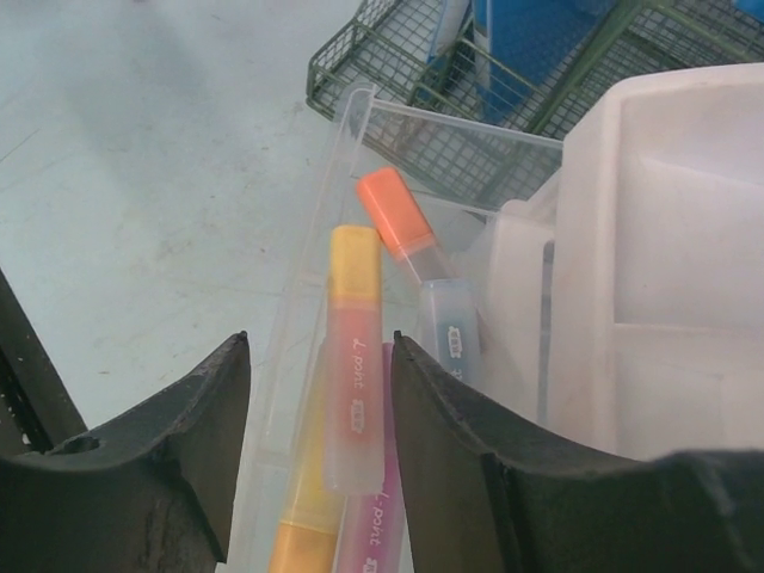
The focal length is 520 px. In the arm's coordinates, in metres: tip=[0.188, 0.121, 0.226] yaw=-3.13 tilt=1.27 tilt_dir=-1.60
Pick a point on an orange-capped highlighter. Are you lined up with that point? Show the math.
Orange-capped highlighter: at (394, 215)
Going straight down, the gripper lands at: (283, 429)
Error right in the image ~ 0.042 m
Error up in the image ~ 0.081 m
Image right, in the arm's axes = (cos(yaw), sin(yaw)) = (cos(-3.13), sin(-3.13)) = (-1.000, -0.012)
Image up, in the arm's axes = (-sin(yaw), cos(yaw)) = (0.012, -1.000)
Move = error right * image right + error up * image up = 0.042 * (-1.000, -0.012) + 0.081 * (0.012, -1.000) = (-0.041, -0.082) m
New position = tip + move = (0.188, 0.121) + (-0.041, -0.082) = (0.147, 0.039) m
Length of the move = sqrt((-0.041)**2 + (-0.082)**2) = 0.092 m
Lined up (within 0.02 m)? 0.092 >= 0.02, so no
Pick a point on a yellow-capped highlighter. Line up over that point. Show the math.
Yellow-capped highlighter: at (355, 358)
Going straight down, the gripper lands at: (283, 429)
Error right in the image ~ 0.021 m
Error up in the image ~ 0.010 m
Image right, in the arm's axes = (cos(yaw), sin(yaw)) = (cos(-3.13), sin(-3.13)) = (-1.000, -0.012)
Image up, in the arm's axes = (-sin(yaw), cos(yaw)) = (0.012, -1.000)
Move = error right * image right + error up * image up = 0.021 * (-1.000, -0.012) + 0.010 * (0.012, -1.000) = (-0.021, -0.010) m
New position = tip + move = (0.188, 0.121) + (-0.021, -0.010) = (0.167, 0.111) m
Length of the move = sqrt((-0.021)**2 + (-0.010)**2) = 0.023 m
Lined up to begin with (within 0.02 m)? 0.023 >= 0.02, so no
